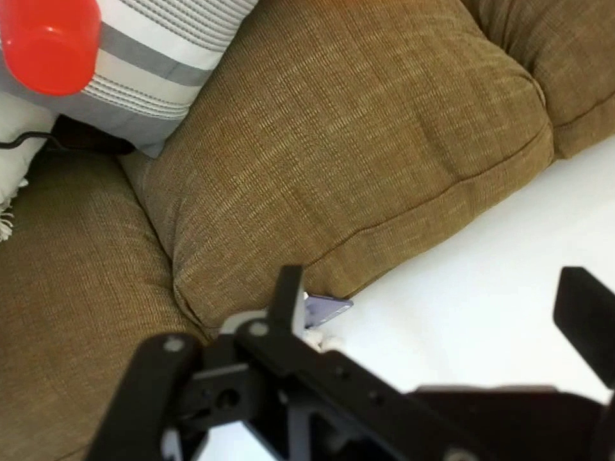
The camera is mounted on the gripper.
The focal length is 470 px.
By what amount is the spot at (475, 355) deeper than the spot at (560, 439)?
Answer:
60.8 cm.
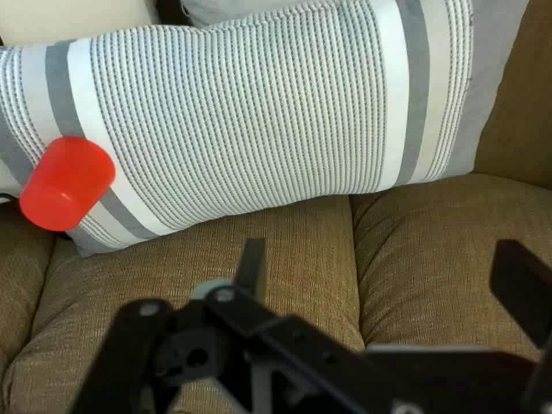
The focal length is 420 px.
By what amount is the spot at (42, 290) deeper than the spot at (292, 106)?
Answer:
23.1 cm.
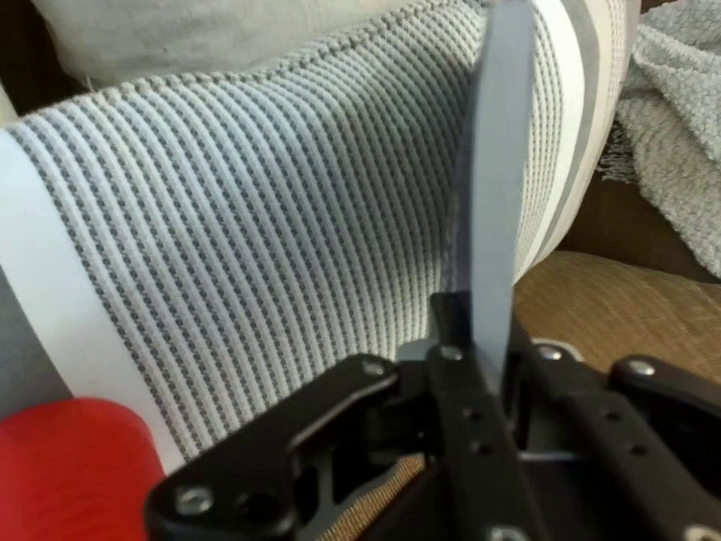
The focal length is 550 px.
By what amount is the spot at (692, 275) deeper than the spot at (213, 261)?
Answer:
65.7 cm.
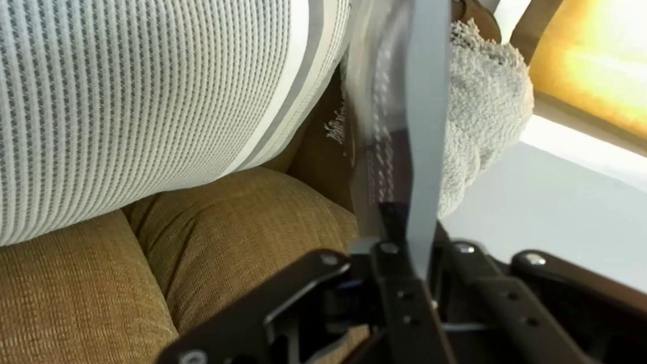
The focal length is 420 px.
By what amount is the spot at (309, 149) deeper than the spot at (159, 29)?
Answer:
75.0 cm.
